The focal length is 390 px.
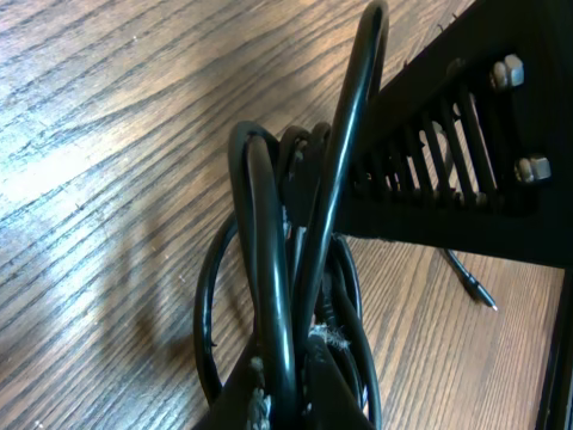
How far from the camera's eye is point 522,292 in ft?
1.071

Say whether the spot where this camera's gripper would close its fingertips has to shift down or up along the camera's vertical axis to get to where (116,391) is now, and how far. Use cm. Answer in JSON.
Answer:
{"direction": "down", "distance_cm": 2.4}

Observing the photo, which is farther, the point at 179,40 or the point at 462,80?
the point at 179,40

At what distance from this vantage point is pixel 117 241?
13.3 cm

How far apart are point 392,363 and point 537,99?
0.562 ft

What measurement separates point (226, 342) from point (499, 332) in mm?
236

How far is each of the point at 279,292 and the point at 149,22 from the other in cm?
12.7

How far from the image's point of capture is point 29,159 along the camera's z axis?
4.76 inches

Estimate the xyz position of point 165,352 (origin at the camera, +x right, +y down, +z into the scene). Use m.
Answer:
(-0.043, 0.049, 0.138)

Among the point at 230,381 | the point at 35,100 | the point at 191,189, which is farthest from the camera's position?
the point at 191,189

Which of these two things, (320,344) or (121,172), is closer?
(320,344)

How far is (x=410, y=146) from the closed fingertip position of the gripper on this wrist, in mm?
59

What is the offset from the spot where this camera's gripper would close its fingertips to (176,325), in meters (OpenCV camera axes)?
(-0.042, 0.006, 0.047)

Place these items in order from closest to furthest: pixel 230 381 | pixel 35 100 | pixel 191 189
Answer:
pixel 230 381, pixel 35 100, pixel 191 189

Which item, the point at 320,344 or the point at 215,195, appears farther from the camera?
the point at 215,195

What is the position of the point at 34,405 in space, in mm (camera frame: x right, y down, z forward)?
(-73, 55, 113)

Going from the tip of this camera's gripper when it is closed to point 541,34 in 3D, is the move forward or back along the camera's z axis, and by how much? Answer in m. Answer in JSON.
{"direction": "back", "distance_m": 0.022}

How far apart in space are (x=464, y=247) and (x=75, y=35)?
0.463 ft

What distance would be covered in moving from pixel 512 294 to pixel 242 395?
12.58 inches

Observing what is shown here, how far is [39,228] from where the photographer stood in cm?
12.0

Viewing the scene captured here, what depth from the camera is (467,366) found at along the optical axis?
0.258 metres

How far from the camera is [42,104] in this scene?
0.125 metres

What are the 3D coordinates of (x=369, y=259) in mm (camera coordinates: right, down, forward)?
(45, 24, 211)

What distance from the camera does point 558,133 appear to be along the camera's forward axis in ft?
0.246

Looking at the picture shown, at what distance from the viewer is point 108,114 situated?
13.7 centimetres

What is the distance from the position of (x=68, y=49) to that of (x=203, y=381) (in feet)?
0.406

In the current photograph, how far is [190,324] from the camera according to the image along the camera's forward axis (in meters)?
0.145
